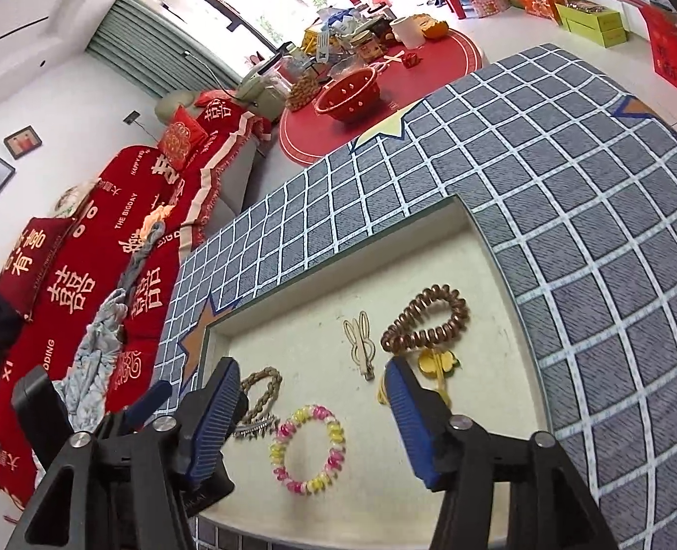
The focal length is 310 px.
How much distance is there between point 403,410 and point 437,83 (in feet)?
2.248

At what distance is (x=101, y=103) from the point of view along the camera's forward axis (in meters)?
1.895

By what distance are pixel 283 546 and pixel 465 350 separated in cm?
20.5

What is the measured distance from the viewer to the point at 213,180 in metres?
1.422

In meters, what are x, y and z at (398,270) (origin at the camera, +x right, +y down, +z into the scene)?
(0.047, -0.004, 0.238)

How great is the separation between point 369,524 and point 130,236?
1847 mm

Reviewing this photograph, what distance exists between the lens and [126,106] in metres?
2.152

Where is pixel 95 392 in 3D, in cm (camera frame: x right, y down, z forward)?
(-90.5, 43.8, 81.6)

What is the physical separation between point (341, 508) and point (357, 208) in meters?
0.270

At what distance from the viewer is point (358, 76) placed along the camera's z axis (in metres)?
0.666

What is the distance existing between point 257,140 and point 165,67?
1701mm

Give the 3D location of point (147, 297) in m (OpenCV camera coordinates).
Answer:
(-0.717, 0.081, 0.988)

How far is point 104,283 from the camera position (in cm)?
124.5

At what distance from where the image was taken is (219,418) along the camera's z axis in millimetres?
85

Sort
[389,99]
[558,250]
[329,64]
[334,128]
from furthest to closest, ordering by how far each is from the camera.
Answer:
[329,64] > [334,128] > [389,99] > [558,250]

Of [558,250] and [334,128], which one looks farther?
[334,128]

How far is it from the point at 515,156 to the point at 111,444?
31.2cm

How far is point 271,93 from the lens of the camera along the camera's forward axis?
2061 millimetres

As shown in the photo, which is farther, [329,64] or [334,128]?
[329,64]

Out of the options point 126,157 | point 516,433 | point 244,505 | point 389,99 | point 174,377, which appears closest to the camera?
point 516,433

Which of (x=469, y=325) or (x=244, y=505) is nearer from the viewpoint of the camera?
(x=469, y=325)

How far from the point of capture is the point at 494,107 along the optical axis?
257mm

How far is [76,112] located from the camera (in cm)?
163.5
